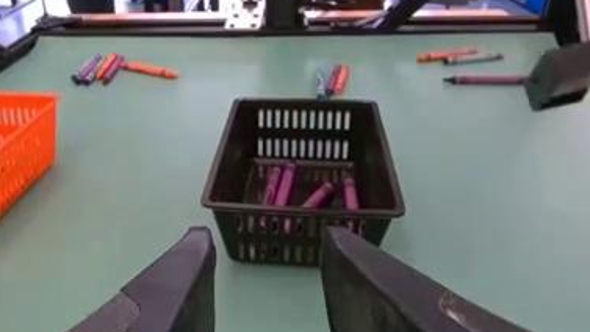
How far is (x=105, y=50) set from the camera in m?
0.669

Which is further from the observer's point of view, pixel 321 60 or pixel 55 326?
pixel 321 60

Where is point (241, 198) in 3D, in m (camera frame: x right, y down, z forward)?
(-0.042, 0.024, 0.385)

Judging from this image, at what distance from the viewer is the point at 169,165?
43.3 centimetres

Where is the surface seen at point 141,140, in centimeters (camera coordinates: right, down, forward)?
(-14.6, -2.4, 46.6)

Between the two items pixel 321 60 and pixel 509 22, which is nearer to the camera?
pixel 321 60

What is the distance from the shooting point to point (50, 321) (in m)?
0.280

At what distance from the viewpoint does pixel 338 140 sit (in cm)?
42.6

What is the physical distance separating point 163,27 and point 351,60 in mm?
298

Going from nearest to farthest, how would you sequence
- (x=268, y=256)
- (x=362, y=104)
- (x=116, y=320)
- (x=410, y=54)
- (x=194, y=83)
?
(x=116, y=320)
(x=268, y=256)
(x=362, y=104)
(x=194, y=83)
(x=410, y=54)

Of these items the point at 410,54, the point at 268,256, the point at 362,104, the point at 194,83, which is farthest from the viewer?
the point at 410,54

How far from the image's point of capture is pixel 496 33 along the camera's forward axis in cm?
76.3

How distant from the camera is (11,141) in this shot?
343mm

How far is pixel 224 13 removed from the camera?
2.609 ft

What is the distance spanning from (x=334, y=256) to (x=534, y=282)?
28.7 centimetres

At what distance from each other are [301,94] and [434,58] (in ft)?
0.676

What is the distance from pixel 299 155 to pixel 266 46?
0.316 metres

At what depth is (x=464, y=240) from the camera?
14.59 inches

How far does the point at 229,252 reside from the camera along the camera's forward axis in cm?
32.2

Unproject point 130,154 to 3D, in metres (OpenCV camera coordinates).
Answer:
(-0.150, -0.011, 0.445)

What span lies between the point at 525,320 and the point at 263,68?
421mm

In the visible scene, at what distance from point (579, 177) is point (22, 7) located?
3.618 metres
